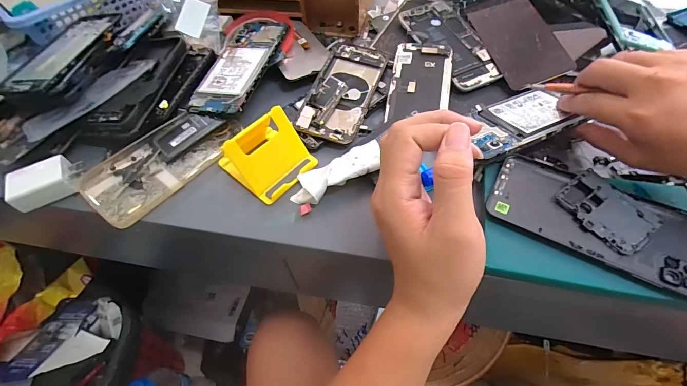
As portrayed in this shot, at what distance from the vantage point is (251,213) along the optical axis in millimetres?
323

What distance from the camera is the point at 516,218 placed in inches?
11.30

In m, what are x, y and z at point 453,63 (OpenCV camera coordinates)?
(0.131, -0.154, 0.404)

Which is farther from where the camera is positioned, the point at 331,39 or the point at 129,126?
the point at 331,39

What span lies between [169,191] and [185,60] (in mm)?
179

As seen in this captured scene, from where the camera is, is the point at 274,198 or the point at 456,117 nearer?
the point at 456,117

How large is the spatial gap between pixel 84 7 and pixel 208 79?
231 millimetres

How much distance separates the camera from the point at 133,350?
62.4cm

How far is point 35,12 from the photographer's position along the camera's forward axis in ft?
1.395

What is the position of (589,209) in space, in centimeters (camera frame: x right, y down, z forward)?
(20.4, 1.3, 28.3)

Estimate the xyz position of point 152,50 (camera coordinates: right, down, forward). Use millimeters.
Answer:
(-235, -176, 420)

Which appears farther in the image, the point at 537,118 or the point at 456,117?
the point at 537,118

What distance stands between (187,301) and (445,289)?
838mm

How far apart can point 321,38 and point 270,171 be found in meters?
0.237

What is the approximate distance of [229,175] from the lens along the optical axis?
1.147 feet

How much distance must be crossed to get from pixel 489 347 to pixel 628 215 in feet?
1.321

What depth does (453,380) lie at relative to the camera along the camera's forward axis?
0.608 m

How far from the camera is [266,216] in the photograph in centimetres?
32.2

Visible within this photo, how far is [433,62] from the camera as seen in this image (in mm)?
398

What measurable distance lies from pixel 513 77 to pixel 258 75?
0.959 ft

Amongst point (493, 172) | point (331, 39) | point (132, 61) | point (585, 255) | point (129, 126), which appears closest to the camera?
point (585, 255)

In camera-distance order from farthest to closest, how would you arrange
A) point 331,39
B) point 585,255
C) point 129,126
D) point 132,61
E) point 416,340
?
point 331,39
point 132,61
point 129,126
point 585,255
point 416,340

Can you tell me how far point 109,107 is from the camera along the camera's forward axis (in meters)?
0.367
